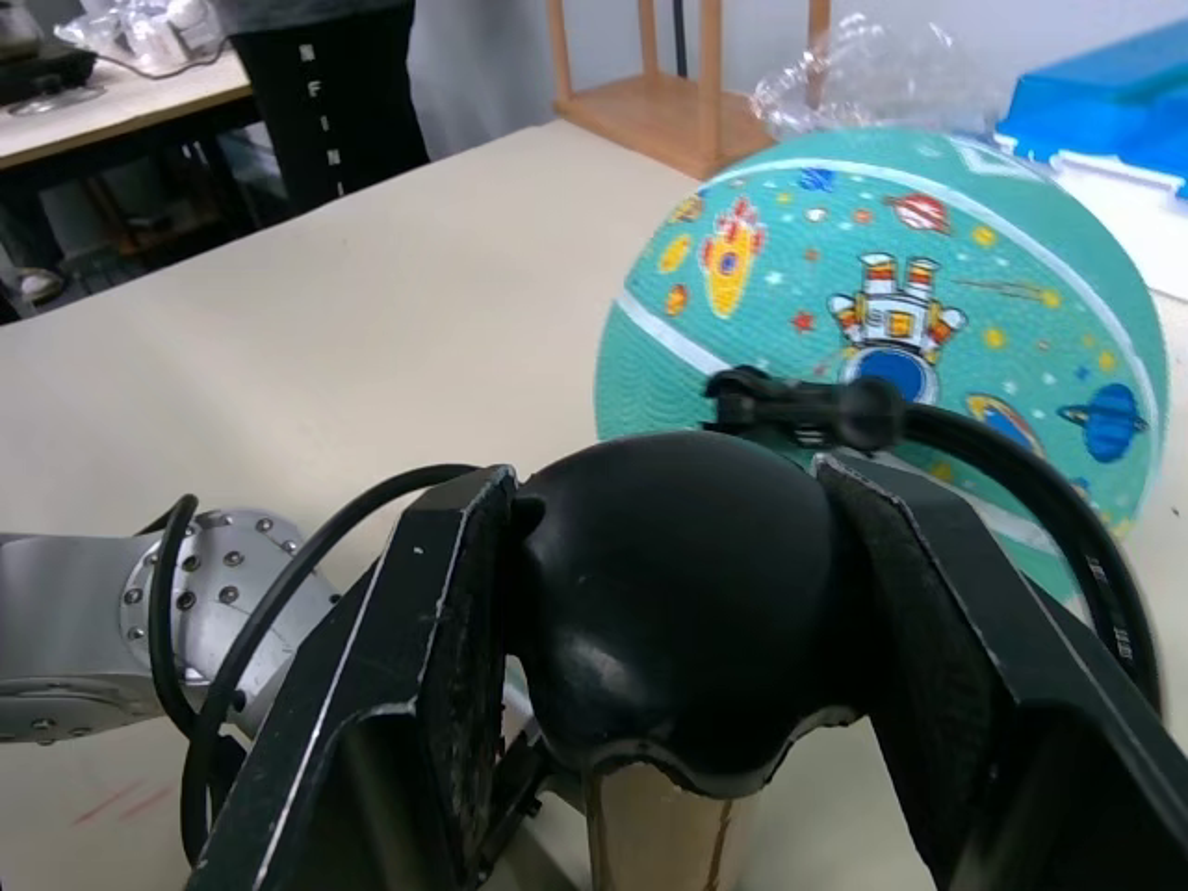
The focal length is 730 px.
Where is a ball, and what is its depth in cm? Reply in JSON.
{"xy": [917, 260], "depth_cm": 18.4}
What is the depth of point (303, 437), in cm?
42.5
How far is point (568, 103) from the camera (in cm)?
85.0
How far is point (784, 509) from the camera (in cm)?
8.4
